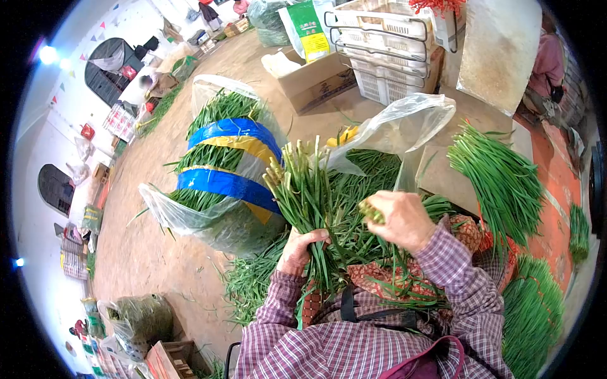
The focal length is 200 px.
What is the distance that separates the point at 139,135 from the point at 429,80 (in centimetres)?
418.7

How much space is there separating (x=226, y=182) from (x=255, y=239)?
0.262 metres

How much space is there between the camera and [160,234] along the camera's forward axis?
4.134 ft

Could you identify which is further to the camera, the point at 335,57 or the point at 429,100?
the point at 335,57

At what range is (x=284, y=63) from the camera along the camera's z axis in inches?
38.00

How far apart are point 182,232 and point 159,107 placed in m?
3.608

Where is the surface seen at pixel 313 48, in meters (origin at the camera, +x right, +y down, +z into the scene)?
(0.030, -0.877, 0.970)

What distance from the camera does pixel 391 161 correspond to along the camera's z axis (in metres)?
0.870

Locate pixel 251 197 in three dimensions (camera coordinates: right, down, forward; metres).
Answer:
(-0.157, 0.020, 0.523)

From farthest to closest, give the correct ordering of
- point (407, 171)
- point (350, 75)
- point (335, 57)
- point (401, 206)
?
point (350, 75), point (335, 57), point (407, 171), point (401, 206)

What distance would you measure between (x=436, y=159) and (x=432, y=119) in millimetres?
116

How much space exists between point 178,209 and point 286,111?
1079 millimetres

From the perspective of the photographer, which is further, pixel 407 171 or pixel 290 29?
pixel 290 29

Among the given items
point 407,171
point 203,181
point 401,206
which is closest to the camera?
point 401,206

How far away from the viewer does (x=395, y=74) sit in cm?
72.7

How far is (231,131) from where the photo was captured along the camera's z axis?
1.651ft

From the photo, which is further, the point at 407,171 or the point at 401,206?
the point at 407,171

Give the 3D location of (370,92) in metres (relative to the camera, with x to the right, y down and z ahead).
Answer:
(0.366, -0.582, 1.004)

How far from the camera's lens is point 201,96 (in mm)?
567

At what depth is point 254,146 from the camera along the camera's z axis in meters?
0.524

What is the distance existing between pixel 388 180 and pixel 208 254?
105.9cm

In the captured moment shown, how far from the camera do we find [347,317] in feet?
1.166

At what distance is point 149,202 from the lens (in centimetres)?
47.2
